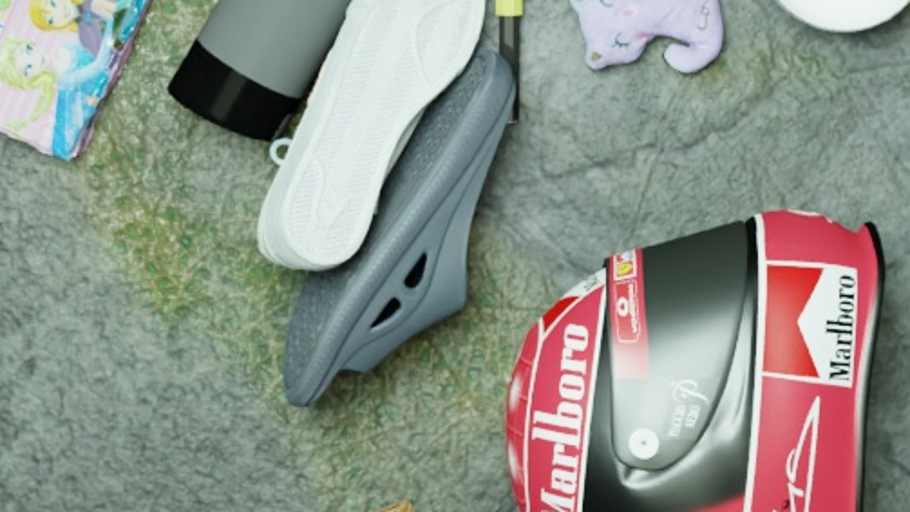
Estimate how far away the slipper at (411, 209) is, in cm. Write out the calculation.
Edges: (515, 82), (288, 399)
True size parallel to the image plane ~ 26.2 cm
Size in pixels = sqrt((515 - 288)**2 + (399 - 82)**2) = 390 px
Focal length ~ 1660 px
Distance = focal length * true size / size in pixels = 1660 * 26.2 / 390 = 111.5 cm
